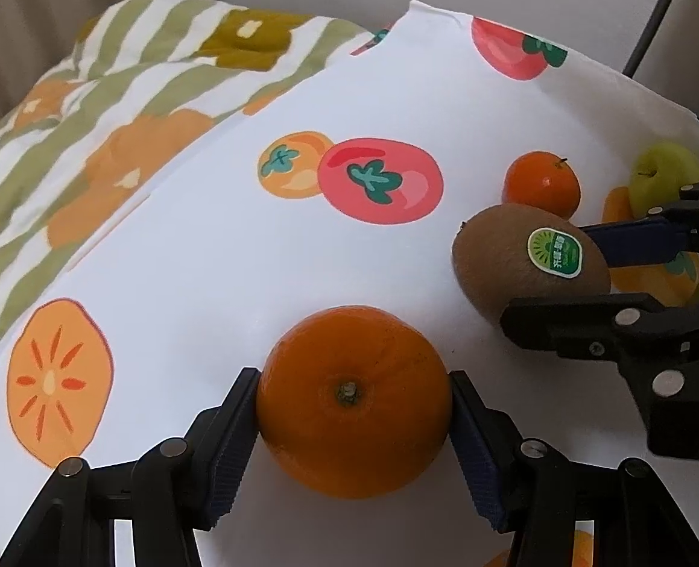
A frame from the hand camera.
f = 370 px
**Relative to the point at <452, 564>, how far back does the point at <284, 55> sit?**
16.5 in

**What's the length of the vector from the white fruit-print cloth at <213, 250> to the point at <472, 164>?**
5.5 in

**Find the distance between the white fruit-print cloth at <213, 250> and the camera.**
6.5 in

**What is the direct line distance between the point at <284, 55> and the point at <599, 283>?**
23.2 in

